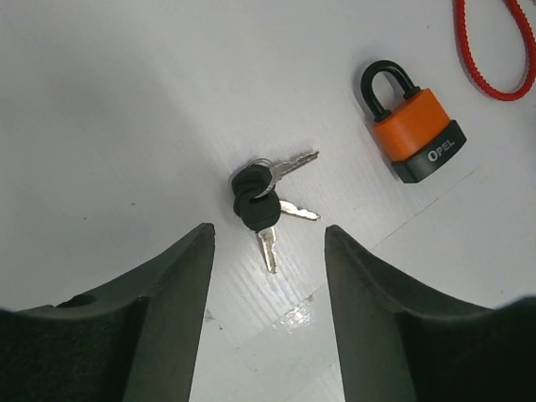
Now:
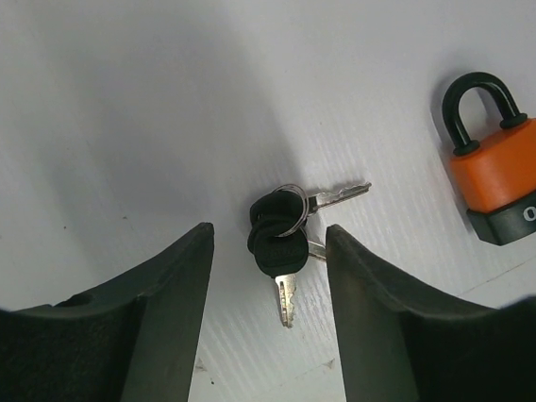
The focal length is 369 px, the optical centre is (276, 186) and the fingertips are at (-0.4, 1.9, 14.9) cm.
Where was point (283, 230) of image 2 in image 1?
[259, 192]
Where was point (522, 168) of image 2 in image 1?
[422, 125]
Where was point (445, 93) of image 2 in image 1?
[361, 79]
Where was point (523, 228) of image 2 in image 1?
[430, 167]
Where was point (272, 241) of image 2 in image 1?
[252, 202]
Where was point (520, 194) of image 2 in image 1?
[424, 143]
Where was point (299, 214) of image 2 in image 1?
[269, 180]
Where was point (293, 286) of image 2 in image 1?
[272, 237]
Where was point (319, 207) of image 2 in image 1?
[283, 174]
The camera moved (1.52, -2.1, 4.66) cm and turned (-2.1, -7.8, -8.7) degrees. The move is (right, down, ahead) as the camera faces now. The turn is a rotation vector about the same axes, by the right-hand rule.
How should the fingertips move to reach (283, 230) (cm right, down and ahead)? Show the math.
In image 1: (259, 192)
Lens distortion: small
With the camera's turn undone = (259, 192) rotated by (2.1, 7.8, 8.7) degrees = (309, 180)
Parallax in y = 180 − 230 = -50 px
Pixels from centre = 180 − 186 = -6 px
Depth = (focal length × move down − pixels from centre × move ahead) ÷ parallax = (369 × (-2.1) − (-6) × 4.66) ÷ (-50) = (-774.9 − (-27.96)) ÷ (-50) = -746.94 ÷ (-50) = 14.9 cm
Right of the camera = (x − centre x) × depth ÷ focal length = (283 − 276) × 14.9 ÷ 369 = 0.3 cm
Down from the camera = (y − centre y) × depth ÷ focal length = (230 − 186) × 14.9 ÷ 369 = 1.8 cm
From the fingertips = (right, down, depth) − fingertips = (0.3, 1.8, 14.9) − (-0.4, 1.9, 14.9) = (0.7, -0.1, 0.0) cm
Would the fingertips close on that exact spot? yes
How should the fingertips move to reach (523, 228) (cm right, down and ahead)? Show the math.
In image 1: (430, 167)
Lens distortion: small
With the camera's turn undone = (430, 167) rotated by (2.1, 7.8, 8.7) degrees = (495, 181)
Parallax in y = 181 − 228 = -47 px
Pixels from centre = 181 − 186 = -5 px
Depth = (focal length × move down − pixels from centre × move ahead) ÷ parallax = (369 × (-2.1) − (-5) × 4.66) ÷ (-47) = (-774.9 − (-23.3)) ÷ (-47) = -751.6 ÷ (-47) = 16.0 cm
Right of the camera ≈ 10.9 cm
Down from the camera ≈ 1.9 cm
From the fingertips = (right, down, depth) − fingertips = (10.9, 1.9, 16.0) − (-0.4, 1.9, 14.9) = (11.3, 0.0, 1.1) cm
Would the fingertips close on that exact spot? no
